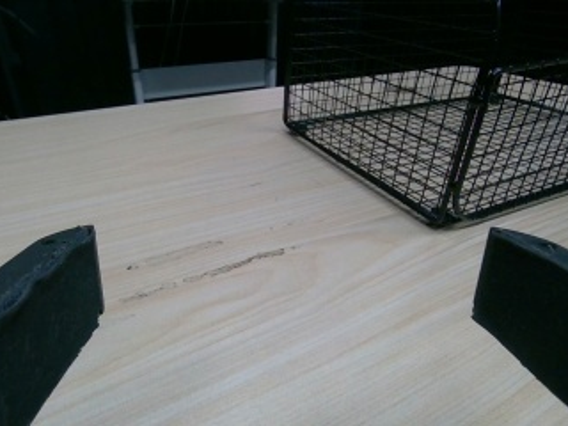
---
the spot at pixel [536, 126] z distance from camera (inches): 17.4
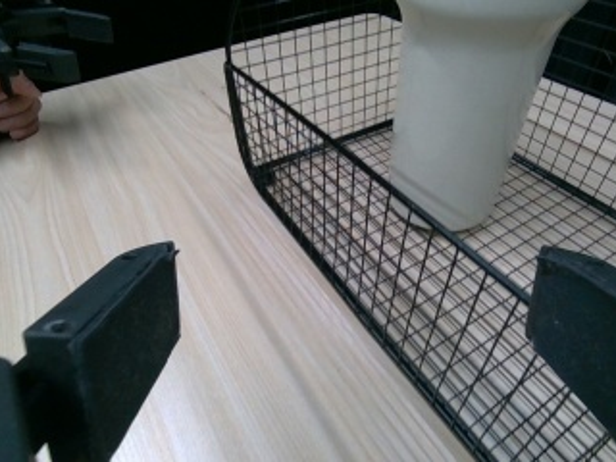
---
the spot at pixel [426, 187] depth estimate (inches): 10.7
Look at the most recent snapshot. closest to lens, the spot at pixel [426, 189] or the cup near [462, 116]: cup near [462, 116]
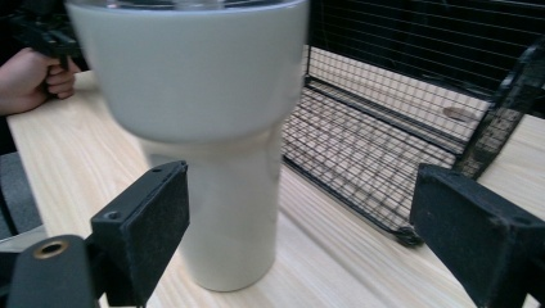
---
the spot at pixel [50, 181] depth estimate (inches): 11.6
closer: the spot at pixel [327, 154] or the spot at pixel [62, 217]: spot at pixel [62, 217]
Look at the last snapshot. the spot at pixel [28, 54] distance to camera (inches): 14.8
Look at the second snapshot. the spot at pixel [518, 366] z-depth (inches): 8.8
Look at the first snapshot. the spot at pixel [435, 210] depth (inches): 10.4
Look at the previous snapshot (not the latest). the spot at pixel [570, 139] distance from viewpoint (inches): 14.8
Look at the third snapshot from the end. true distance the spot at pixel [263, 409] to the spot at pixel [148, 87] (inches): 80.3
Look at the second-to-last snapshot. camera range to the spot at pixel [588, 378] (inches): 3.0
